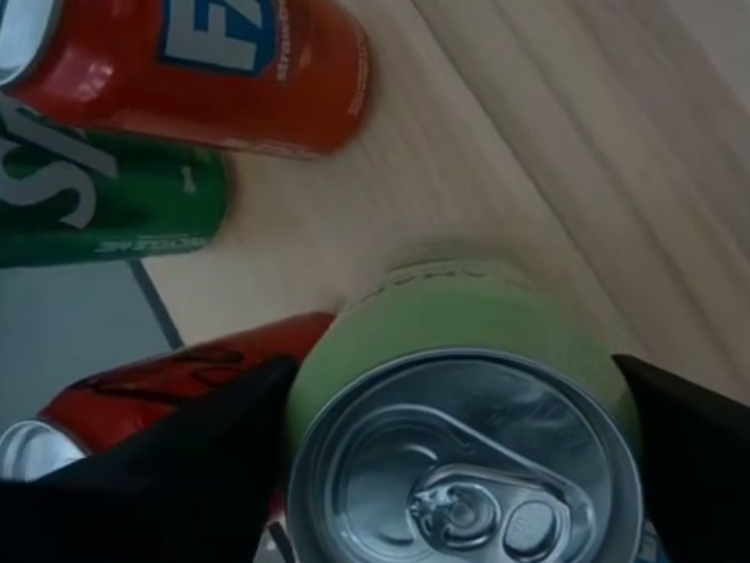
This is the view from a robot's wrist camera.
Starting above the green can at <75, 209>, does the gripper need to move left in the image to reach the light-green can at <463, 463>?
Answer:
No
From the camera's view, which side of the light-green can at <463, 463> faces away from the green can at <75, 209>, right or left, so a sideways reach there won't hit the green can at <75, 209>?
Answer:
Right
